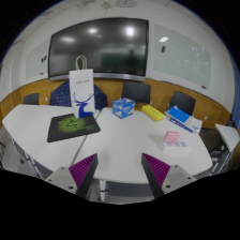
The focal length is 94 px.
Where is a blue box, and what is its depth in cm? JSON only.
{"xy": [123, 107], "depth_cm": 54.1}
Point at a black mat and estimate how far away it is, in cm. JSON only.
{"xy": [72, 127], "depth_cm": 45.9}
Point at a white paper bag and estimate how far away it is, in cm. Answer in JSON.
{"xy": [83, 88], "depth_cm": 47.0}
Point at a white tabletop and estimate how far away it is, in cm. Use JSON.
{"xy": [123, 134], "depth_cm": 46.0}
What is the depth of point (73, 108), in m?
0.512
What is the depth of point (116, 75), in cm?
136.8
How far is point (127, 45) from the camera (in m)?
1.075
